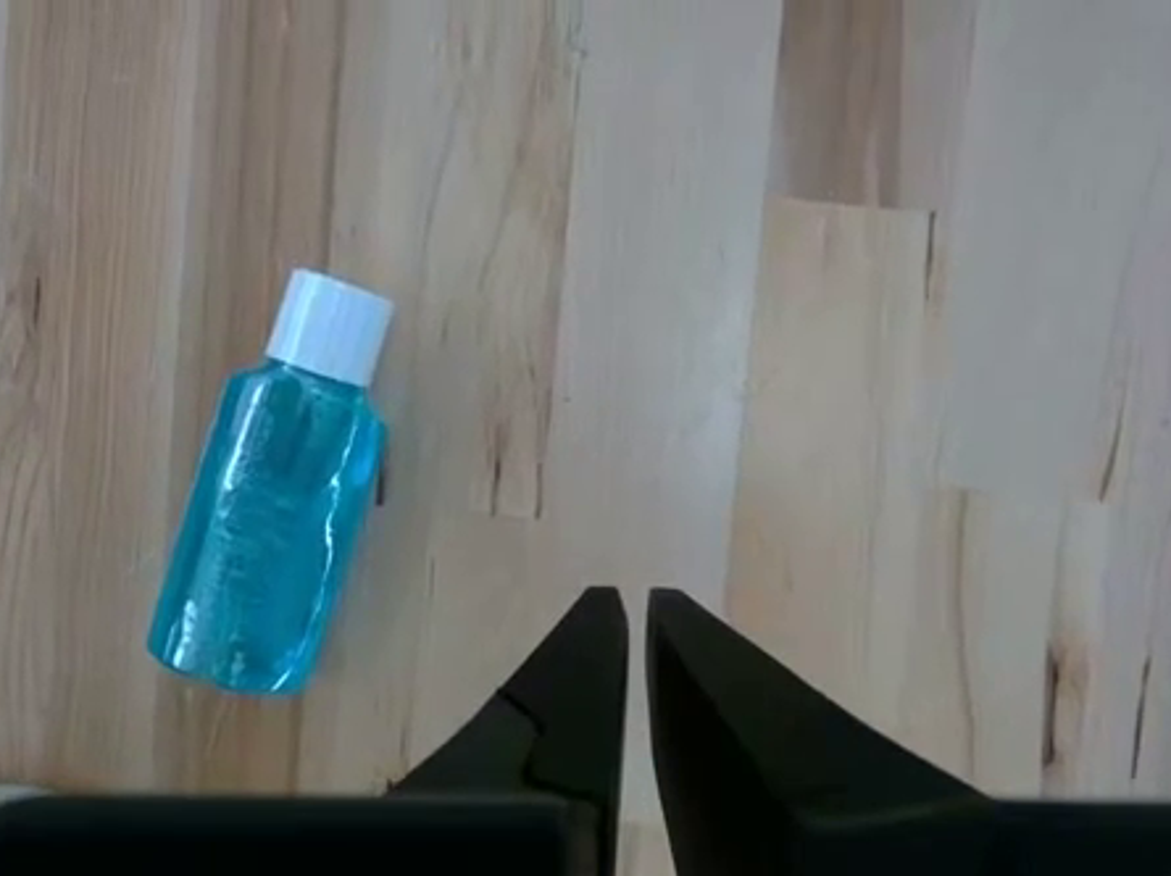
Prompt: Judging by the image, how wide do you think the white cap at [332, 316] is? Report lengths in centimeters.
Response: Approximately 2.2 cm.

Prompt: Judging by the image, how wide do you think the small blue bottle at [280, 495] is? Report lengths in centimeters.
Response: Approximately 3.5 cm.

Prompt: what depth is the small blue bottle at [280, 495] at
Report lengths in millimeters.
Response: The depth is 180 mm.

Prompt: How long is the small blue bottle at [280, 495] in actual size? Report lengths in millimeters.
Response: It measures roughly 91 mm.

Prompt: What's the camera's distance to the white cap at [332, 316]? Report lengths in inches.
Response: Depth: 6.9 in.

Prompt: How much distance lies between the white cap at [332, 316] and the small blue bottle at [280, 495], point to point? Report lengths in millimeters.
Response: Looks like 39 mm.

